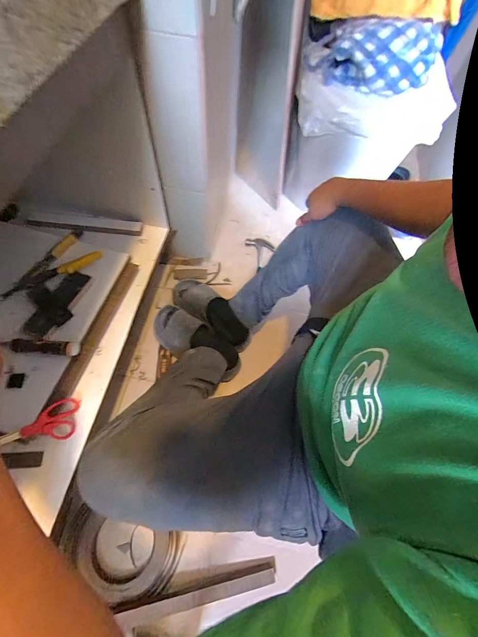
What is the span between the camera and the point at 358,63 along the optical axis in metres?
0.652

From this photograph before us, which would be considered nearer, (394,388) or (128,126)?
(394,388)

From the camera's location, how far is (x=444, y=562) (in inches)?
4.65

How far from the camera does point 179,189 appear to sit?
3.201 feet

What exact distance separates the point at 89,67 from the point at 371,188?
0.544 m

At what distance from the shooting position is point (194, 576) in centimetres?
61.4

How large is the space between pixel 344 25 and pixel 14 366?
1097 mm

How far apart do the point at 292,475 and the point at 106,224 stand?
821 millimetres

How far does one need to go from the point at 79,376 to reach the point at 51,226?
0.501 meters

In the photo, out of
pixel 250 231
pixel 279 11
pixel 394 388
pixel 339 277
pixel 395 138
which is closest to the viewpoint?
pixel 394 388

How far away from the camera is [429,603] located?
0.365 feet

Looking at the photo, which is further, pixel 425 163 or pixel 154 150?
pixel 425 163

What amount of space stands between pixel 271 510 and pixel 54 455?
0.452 m

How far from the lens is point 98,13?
0.368 m

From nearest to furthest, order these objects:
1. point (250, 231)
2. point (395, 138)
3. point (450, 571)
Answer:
1. point (450, 571)
2. point (395, 138)
3. point (250, 231)

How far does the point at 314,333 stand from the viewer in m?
0.487

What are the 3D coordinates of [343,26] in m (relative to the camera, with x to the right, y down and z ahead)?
(0.257, -0.715, 0.702)

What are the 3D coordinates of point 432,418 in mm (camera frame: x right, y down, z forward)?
(113, 59, 168)

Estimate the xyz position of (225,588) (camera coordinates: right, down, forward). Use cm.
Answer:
(-2.7, 56.1, 59.7)

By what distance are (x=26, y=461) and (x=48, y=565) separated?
0.479m

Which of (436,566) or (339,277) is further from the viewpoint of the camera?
(339,277)

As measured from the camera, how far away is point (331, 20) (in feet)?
2.448

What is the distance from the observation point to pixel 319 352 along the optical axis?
378mm
